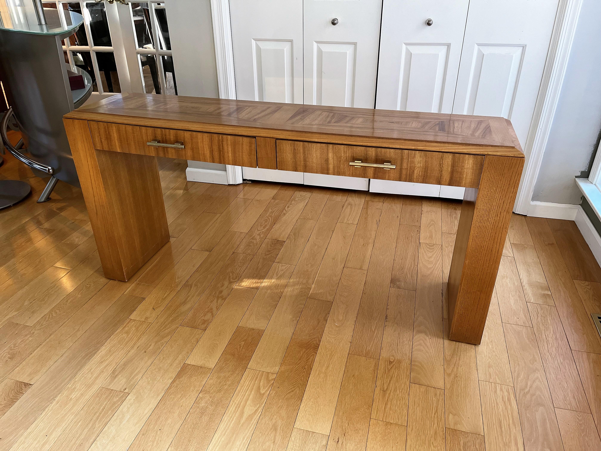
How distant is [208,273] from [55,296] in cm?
65

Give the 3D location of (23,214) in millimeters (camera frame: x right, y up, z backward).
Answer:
(-1630, 67, -2523)

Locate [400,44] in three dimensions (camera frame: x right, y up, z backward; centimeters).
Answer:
(55, 100, -238)

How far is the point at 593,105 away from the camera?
2211 millimetres

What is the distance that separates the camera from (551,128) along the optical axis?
2.31 meters

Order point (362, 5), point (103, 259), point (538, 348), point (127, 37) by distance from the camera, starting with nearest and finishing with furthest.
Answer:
point (538, 348) < point (103, 259) < point (362, 5) < point (127, 37)

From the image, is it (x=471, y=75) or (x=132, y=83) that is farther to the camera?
(x=132, y=83)

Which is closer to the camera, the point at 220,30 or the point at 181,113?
the point at 181,113

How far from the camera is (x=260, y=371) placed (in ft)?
4.89

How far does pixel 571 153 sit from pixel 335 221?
4.39ft

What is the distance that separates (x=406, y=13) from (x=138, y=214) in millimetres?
1743

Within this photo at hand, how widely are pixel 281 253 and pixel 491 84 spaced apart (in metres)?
1.46

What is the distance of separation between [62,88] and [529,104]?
2.49 metres

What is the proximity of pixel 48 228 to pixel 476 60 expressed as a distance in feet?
8.27

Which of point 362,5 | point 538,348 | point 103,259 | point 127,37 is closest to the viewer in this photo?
point 538,348

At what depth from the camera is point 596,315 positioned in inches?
68.6

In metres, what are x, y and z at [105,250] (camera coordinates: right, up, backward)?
(-0.86, -0.11, -1.89)

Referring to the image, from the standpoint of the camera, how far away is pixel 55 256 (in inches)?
83.8

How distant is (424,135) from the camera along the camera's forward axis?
1.41m

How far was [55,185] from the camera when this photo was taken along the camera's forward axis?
8.84 feet

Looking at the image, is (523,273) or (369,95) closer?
(523,273)

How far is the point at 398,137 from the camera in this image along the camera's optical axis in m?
1.39

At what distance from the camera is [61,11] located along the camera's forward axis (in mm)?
2791
